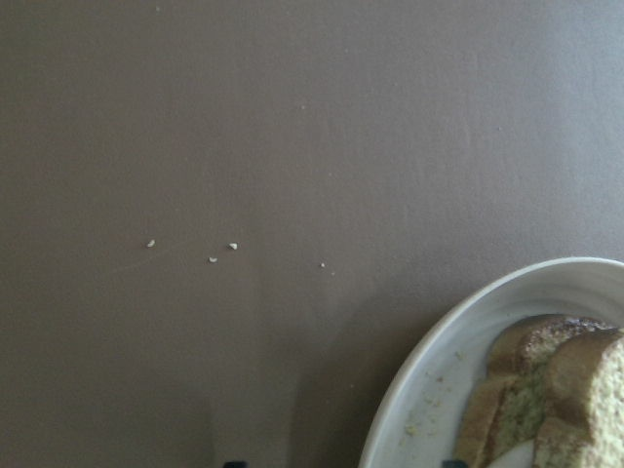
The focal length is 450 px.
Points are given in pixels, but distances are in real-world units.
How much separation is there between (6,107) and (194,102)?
0.196 feet

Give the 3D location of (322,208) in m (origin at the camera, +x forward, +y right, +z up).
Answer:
(0.177, 0.004, 0.011)

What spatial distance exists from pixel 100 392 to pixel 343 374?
0.282 ft

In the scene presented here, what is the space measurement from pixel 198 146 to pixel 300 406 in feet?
0.337

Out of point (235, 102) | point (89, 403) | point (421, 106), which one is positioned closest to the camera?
point (89, 403)

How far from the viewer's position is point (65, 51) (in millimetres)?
153

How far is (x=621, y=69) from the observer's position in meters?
0.230

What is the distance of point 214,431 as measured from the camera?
0.160m

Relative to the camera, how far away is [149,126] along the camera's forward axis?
0.523 ft

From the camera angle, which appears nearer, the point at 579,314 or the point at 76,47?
the point at 76,47

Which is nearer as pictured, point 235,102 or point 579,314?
point 235,102

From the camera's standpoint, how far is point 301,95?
17.7 centimetres

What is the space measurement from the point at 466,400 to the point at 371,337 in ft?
0.144

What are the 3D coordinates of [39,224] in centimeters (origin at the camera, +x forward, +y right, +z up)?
(14.7, -8.9, 0.4)

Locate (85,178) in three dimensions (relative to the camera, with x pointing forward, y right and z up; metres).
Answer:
(0.152, -0.076, 0.019)

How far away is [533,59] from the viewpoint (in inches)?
8.38

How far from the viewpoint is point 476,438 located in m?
0.168

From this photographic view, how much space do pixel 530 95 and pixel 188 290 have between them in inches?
6.93

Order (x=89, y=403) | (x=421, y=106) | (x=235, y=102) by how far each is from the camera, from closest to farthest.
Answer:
1. (x=89, y=403)
2. (x=235, y=102)
3. (x=421, y=106)

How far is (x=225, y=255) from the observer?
0.540ft

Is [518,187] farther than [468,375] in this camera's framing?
Yes

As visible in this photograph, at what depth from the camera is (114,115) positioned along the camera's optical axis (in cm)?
15.6

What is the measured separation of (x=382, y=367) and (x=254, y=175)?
90 millimetres
